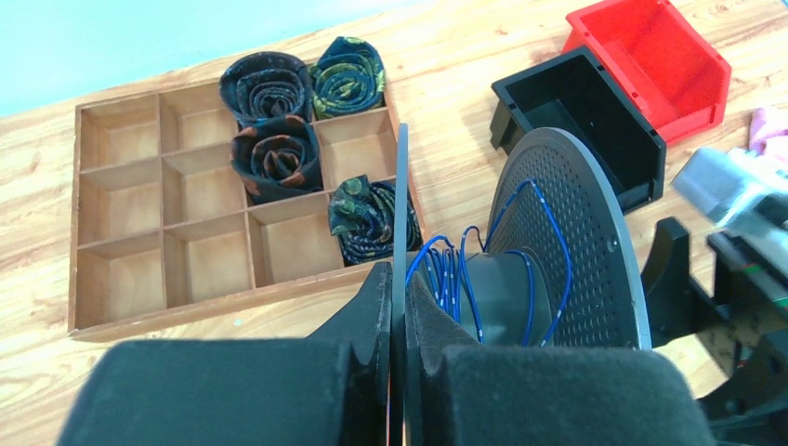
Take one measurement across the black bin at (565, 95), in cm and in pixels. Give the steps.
Real span ~ 18.1 cm
Edge pixels: (503, 79), (665, 159)
Apparent span = sqrt((665 - 503)**2 + (159 - 79)**2) = 181 px
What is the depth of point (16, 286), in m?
0.425
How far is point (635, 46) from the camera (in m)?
0.513
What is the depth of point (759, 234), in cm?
17.4
